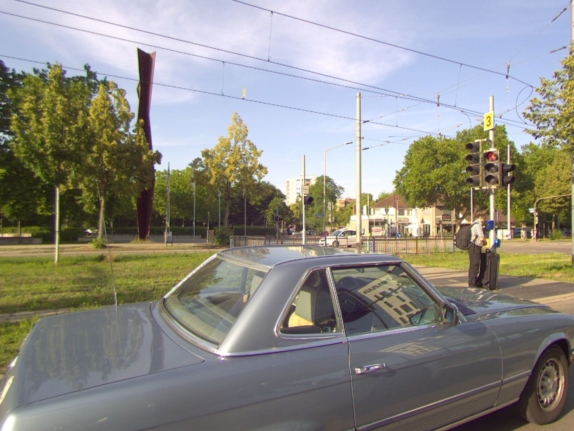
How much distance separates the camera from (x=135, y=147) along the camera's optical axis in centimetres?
2753

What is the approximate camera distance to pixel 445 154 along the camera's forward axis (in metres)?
52.4

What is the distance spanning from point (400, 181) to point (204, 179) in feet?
115

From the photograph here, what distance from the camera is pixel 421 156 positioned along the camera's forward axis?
185 feet

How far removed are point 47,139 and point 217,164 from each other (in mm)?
22239

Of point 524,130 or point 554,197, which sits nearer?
point 524,130

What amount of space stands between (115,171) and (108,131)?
293 centimetres

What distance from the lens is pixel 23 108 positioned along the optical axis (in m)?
13.1

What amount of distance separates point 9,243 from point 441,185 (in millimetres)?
54649

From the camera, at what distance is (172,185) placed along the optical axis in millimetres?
60230

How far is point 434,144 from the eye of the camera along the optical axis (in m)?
52.0

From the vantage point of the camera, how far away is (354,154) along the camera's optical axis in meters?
22.5

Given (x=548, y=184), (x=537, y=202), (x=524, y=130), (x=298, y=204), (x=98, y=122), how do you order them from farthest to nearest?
1. (x=537, y=202)
2. (x=548, y=184)
3. (x=98, y=122)
4. (x=298, y=204)
5. (x=524, y=130)

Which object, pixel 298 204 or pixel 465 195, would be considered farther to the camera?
pixel 465 195

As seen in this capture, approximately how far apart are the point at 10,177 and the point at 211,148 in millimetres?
18050

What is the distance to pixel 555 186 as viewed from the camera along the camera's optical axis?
5035cm

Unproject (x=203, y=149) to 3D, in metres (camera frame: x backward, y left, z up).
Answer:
(-30.82, 6.71, 5.11)

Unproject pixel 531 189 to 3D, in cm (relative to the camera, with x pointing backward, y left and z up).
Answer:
(-5375, -3496, 358)

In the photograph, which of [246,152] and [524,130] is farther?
[246,152]

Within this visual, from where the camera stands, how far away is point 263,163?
3325 cm

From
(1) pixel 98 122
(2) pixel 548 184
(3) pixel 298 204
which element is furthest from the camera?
(2) pixel 548 184

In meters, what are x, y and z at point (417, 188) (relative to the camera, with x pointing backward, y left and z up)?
(-54.97, -18.98, 3.65)

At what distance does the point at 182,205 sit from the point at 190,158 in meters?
35.4
